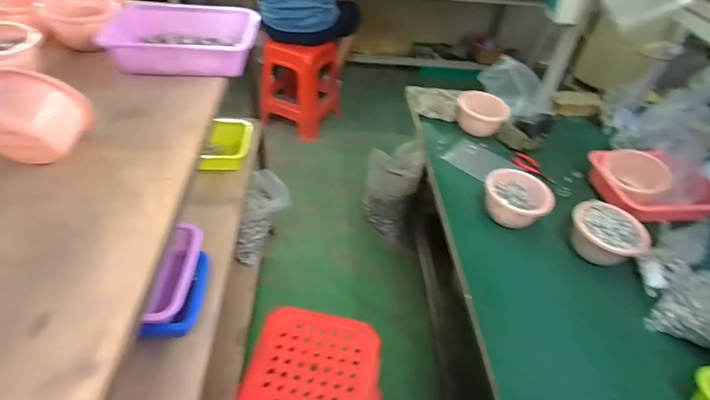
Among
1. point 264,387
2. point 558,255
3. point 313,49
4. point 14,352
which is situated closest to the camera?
point 14,352

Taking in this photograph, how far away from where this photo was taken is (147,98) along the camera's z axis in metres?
0.799

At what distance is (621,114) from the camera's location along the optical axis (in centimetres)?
141.6

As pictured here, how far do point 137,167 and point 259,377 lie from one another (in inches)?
20.71

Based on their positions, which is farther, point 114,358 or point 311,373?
point 311,373

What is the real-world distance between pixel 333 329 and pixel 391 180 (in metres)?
0.828

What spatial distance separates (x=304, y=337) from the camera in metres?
0.992

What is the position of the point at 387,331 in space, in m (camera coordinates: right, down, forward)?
(0.114, 0.455, 1.433)

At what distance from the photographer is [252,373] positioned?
2.997 ft

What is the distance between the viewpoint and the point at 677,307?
82.9 cm

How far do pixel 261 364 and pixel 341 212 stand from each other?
0.922 metres

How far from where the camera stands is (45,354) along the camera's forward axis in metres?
0.451

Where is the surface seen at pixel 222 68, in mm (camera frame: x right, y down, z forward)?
(-283, -280, 882)

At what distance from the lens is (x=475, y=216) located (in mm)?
1087

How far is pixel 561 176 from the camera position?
115.1cm

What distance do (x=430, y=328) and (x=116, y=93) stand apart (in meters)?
1.263

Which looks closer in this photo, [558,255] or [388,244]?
[558,255]

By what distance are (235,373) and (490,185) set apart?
0.865 meters

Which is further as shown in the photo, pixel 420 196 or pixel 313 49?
pixel 313 49

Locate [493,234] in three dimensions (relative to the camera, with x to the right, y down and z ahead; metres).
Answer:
(0.359, 0.090, 1.072)

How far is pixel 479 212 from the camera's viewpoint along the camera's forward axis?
3.545 feet

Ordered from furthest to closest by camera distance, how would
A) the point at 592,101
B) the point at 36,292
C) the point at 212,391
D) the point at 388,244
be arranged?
the point at 388,244
the point at 592,101
the point at 212,391
the point at 36,292

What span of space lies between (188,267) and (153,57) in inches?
17.25
